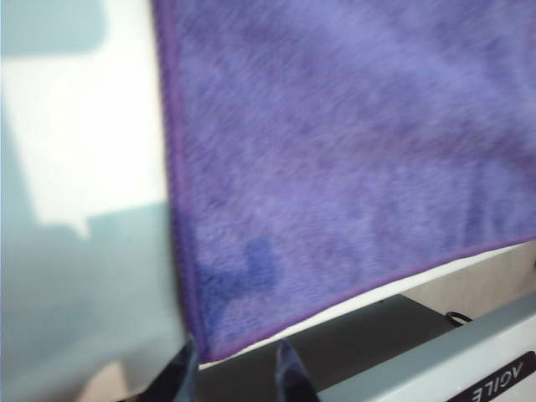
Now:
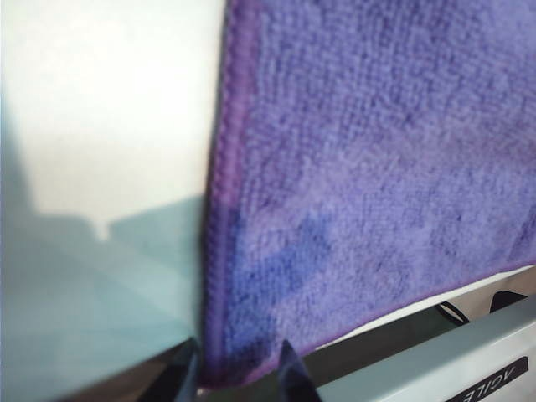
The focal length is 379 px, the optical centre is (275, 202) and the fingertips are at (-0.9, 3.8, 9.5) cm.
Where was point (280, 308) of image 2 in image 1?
[245, 287]
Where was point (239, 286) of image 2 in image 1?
[204, 268]
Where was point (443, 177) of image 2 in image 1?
[365, 174]
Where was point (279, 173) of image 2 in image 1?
[218, 177]
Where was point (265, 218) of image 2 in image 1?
[215, 213]
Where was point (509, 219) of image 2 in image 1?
[449, 207]
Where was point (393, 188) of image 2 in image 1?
[323, 185]
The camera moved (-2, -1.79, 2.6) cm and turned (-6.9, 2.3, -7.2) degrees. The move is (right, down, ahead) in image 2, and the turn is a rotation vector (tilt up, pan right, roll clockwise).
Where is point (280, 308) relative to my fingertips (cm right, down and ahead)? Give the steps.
In image 1: (245, 287)
Lens distortion: small
Without the rotation = (245, 287) rotated by (6.9, -2.3, 7.2) degrees = (223, 235)
Disparity in y = 235 - 308 = -73 px
Pixels from centre = 235 - 202 = 33 px
Depth = (focal length * move down - pixels from centre * move ahead) / disparity = (379 * (-1.79) - 33 * 2.6) / (-73) = (-678.41 - 85.8) / (-73) = -764.21 / (-73) = 10.5 cm
Right of the camera = (x - centre x) * depth / focal length = (280 - 275) * 10.5 / 379 = 0.1 cm
Down from the camera = (y - centre y) * depth / focal length = (308 - 202) * 10.5 / 379 = 2.9 cm
From the fingertips = (right, down, depth) - fingertips = (0.1, 2.9, 10.5) - (-0.9, 3.8, 9.5) = (1.0, -0.9, 1.0) cm
Is that point where the fingertips would close? maybe
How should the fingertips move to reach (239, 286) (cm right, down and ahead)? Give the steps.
In image 1: (204, 268)
Lens distortion: small
Without the rotation = (204, 268) rotated by (6.9, -2.3, 7.2) degrees = (184, 212)
Disparity in y = 212 - 286 = -74 px
Pixels from centre = 212 - 202 = 10 px
Depth = (focal length * move down - pixels from centre * move ahead) / disparity = (379 * (-1.79) - 10 * 2.6) / (-74) = (-678.41 - 26) / (-74) = -704.41 / (-74) = 9.5 cm
Right of the camera = (x - centre x) * depth / focal length = (239 - 275) * 9.5 / 379 = -0.9 cm
Down from the camera = (y - centre y) * depth / focal length = (286 - 202) * 9.5 / 379 = 2.1 cm
From the fingertips = (right, down, depth) - fingertips = (-0.9, 2.1, 9.5) - (-0.9, 3.8, 9.5) = (0.0, -1.7, 0.0) cm
Is that point where the fingertips would close? maybe
